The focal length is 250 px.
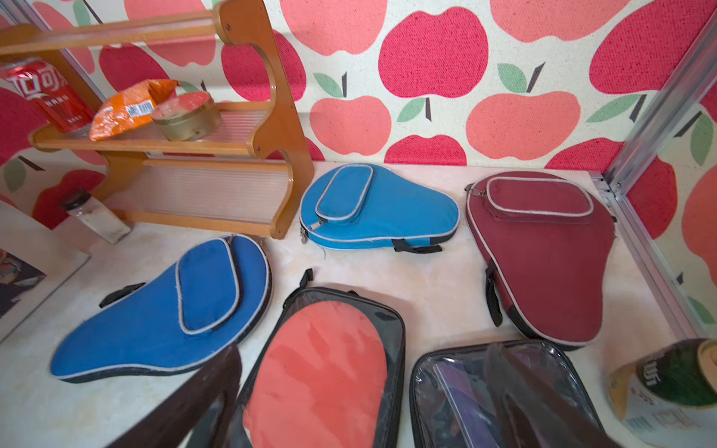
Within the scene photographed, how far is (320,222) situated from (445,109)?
1.038ft

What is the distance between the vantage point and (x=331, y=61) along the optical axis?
484 millimetres

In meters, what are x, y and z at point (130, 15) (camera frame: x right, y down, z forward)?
(-0.463, -0.379, 0.504)

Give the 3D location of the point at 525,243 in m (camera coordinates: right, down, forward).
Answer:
(0.238, 0.035, 0.360)

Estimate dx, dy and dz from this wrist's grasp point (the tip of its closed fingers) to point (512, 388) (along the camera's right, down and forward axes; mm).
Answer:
(47, 0, -17)

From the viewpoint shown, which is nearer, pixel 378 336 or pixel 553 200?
pixel 378 336

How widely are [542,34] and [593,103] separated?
144mm

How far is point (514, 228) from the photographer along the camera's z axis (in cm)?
37.8

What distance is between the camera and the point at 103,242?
531 mm

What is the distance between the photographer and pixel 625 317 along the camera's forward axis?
307mm

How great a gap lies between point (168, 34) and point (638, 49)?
657 mm

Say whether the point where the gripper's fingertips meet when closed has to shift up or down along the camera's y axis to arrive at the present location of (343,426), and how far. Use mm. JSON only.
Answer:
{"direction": "down", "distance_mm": 147}

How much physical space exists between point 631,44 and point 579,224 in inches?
9.97

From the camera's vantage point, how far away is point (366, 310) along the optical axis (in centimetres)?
32.9

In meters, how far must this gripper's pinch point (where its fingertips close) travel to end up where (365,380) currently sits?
0.215

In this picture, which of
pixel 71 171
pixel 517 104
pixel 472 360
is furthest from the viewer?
pixel 71 171

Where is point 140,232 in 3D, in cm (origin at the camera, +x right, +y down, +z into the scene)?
(-47.2, 3.2, 53.7)

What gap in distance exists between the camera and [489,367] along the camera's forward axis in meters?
0.093

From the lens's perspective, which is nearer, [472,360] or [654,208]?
[472,360]

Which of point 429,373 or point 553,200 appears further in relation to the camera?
point 553,200

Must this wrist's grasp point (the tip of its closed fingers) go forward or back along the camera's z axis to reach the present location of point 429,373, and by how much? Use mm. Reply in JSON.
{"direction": "forward", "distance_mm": 178}

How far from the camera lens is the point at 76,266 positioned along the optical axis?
48.9cm

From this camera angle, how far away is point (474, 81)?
0.445 meters

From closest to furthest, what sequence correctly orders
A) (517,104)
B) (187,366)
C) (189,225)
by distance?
(187,366) → (517,104) → (189,225)

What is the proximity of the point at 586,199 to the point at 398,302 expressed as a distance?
0.318m

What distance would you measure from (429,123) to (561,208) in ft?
0.888

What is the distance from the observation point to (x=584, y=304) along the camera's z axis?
29.0 centimetres
